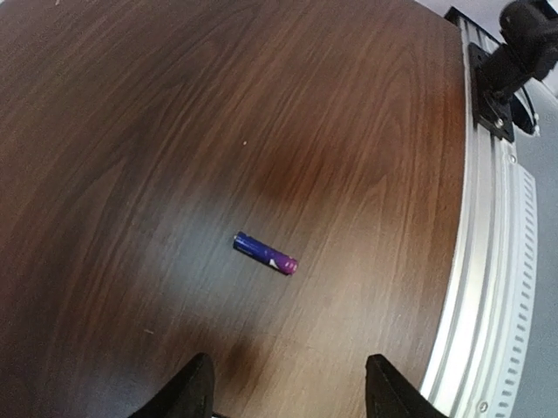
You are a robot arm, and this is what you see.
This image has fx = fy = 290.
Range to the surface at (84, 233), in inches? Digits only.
6.6
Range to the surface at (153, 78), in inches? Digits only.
8.5
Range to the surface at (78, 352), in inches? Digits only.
5.6
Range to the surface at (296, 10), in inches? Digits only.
11.2
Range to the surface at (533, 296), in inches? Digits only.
8.9
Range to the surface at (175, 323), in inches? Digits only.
6.5
